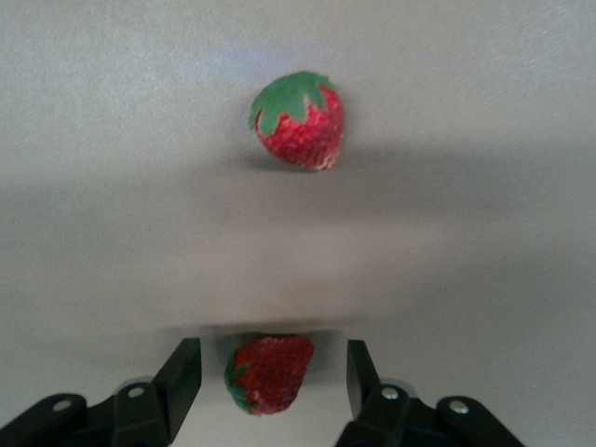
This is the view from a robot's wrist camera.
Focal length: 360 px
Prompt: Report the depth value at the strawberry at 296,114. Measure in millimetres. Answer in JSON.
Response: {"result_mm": 109}

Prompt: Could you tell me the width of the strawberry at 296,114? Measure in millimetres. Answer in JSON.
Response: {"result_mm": 31}

